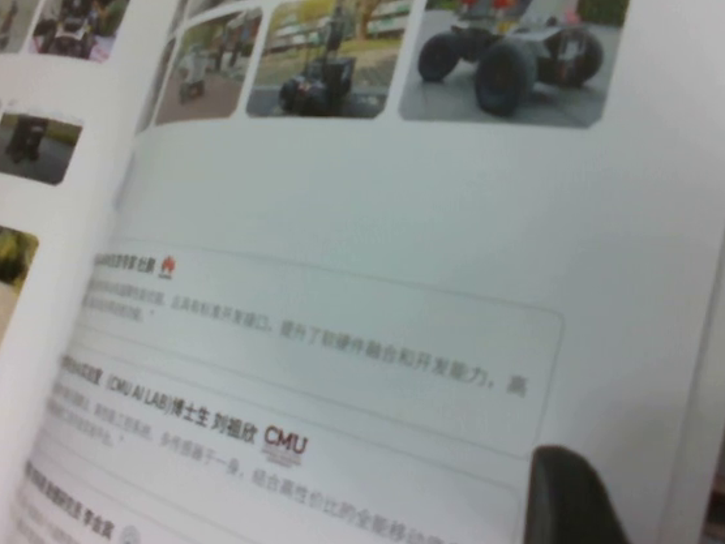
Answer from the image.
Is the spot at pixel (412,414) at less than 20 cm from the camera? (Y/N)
Y
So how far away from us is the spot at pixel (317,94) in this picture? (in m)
About 0.172 m
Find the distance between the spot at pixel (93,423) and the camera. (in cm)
About 18.8 cm
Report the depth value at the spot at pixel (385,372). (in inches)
About 5.7 in
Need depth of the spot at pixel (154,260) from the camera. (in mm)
About 191 mm
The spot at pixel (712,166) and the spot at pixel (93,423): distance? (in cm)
About 14.4 cm
